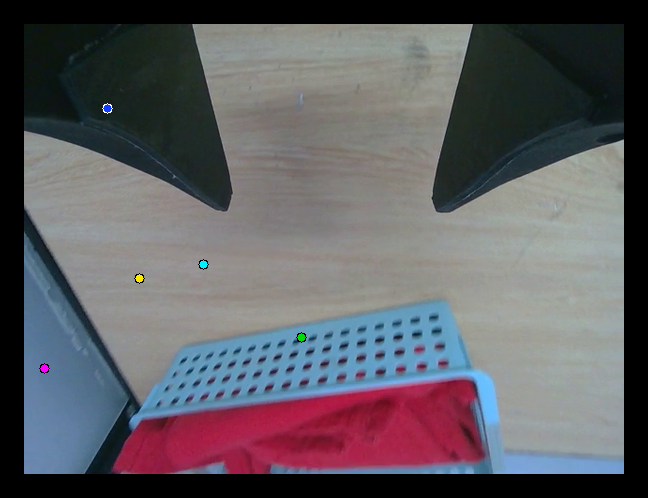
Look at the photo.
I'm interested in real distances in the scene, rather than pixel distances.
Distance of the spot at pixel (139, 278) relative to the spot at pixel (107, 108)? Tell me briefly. I get 300mm.
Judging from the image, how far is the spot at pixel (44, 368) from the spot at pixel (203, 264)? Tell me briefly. Estimated: 252mm.
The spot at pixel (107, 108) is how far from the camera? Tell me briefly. 65mm.
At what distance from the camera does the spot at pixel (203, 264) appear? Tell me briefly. About 316mm from the camera.
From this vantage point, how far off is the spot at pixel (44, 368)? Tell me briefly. It's 401mm away.
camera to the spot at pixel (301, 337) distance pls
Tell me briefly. Its depth is about 325mm.
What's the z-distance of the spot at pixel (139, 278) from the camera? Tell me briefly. About 332mm from the camera.
